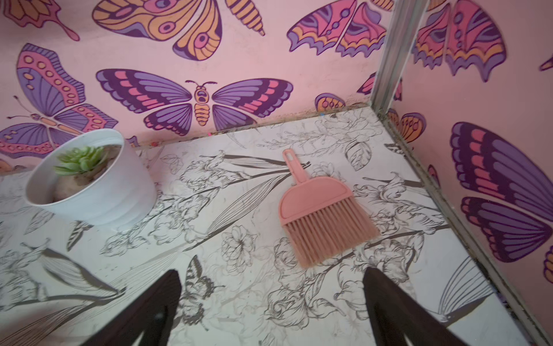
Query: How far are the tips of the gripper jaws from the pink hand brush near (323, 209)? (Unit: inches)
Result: Approximately 8.4 in.
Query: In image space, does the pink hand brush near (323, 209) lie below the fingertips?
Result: No.
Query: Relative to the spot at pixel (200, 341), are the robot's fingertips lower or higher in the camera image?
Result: Higher.
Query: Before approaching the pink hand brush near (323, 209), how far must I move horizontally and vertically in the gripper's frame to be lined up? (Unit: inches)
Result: 3.0 in to the right, then 3.7 in down.
